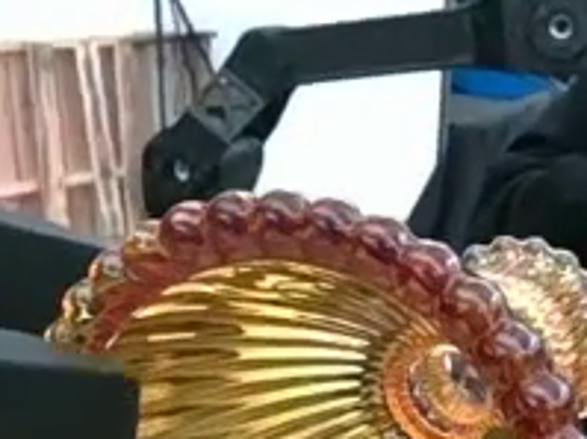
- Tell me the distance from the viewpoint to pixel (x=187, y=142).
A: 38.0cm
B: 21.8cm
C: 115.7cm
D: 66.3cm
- D
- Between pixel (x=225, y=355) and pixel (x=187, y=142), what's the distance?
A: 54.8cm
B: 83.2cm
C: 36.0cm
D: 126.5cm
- A
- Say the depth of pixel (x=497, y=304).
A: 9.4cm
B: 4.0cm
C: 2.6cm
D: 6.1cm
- A
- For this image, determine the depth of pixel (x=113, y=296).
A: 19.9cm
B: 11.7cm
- B
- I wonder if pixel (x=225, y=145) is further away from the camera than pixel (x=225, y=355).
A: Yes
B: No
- A
